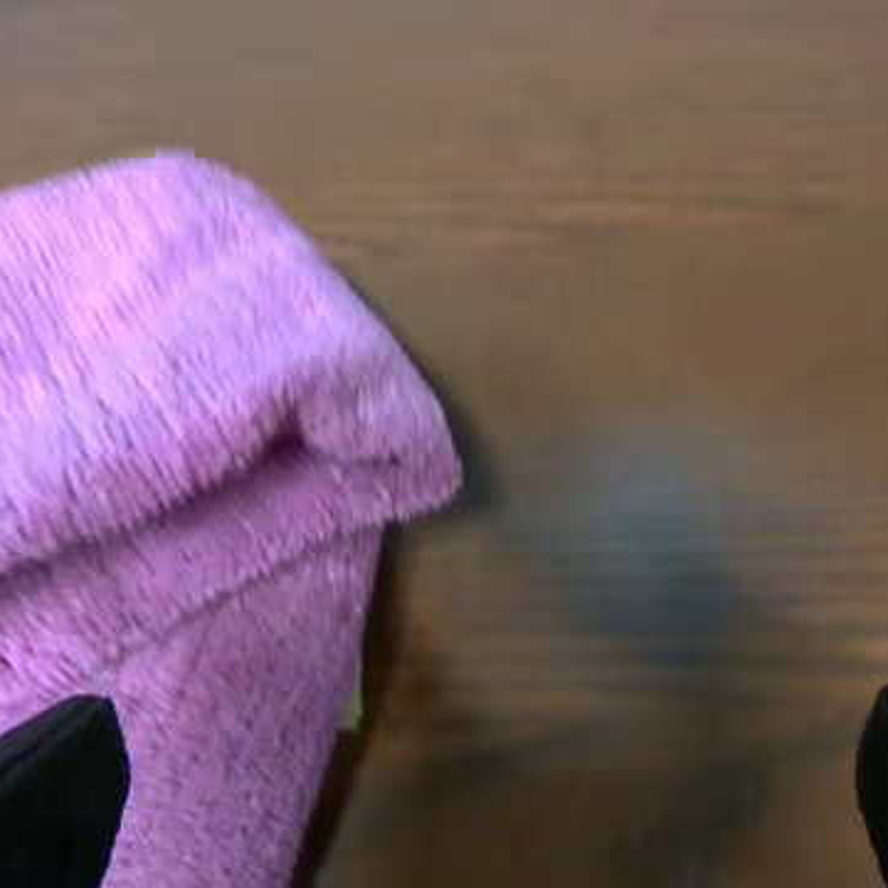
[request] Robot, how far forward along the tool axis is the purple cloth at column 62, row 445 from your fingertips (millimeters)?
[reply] 76mm
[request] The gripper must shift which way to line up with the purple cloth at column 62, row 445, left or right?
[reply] left
